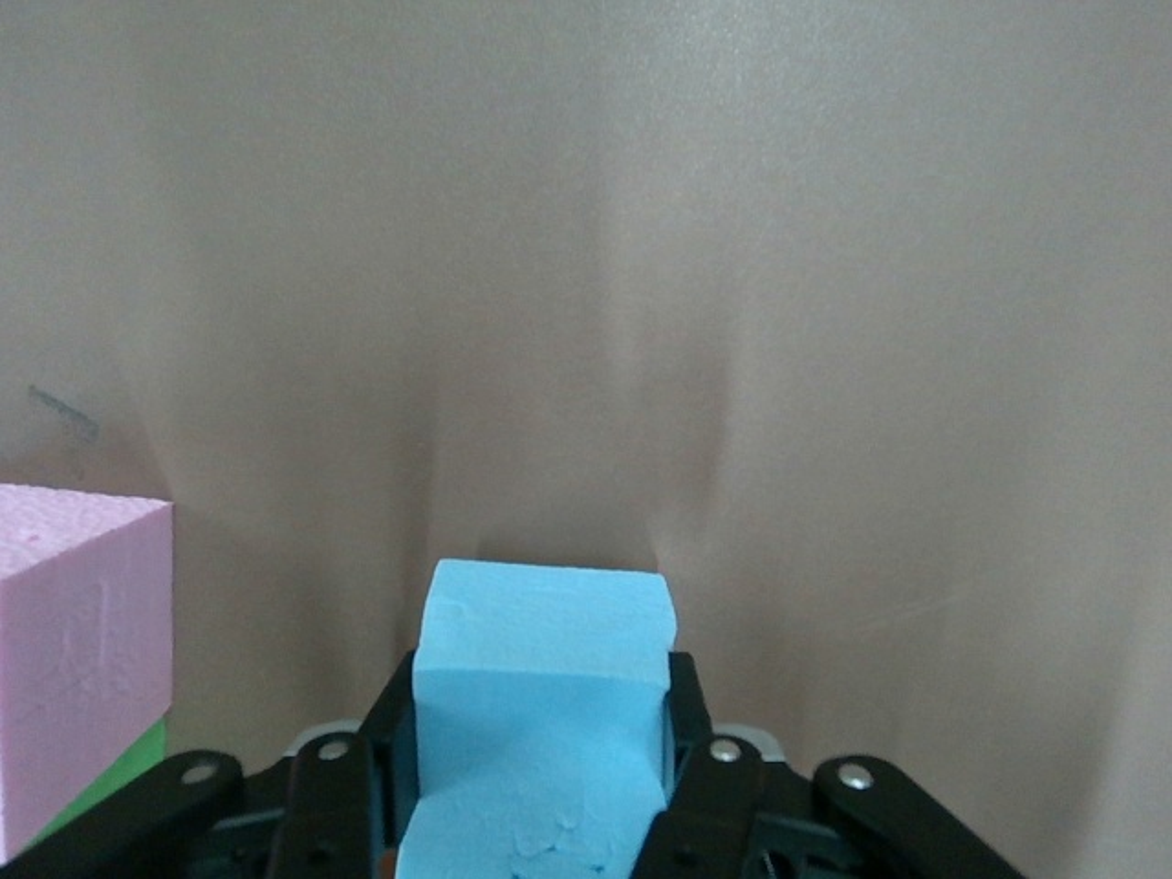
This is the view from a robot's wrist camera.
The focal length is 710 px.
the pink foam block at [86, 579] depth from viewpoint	15.9 centimeters
